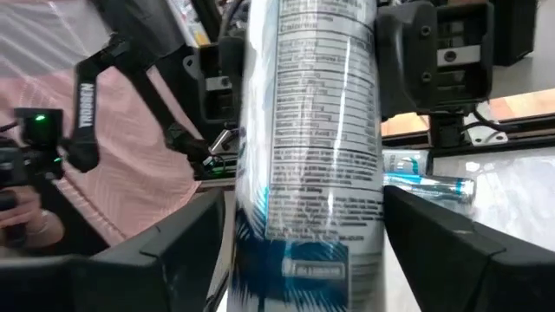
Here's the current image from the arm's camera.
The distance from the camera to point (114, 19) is 2.019 meters.
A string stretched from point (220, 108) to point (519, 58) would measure 2.749 meters.
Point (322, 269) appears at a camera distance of 0.082 meters.
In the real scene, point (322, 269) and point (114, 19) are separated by 2.486 meters, point to point.
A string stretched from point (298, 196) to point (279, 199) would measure 0.006 meters.
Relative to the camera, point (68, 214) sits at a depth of 1.766 meters.
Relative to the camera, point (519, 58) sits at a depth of 2.085 meters.
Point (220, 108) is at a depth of 0.204 meters.
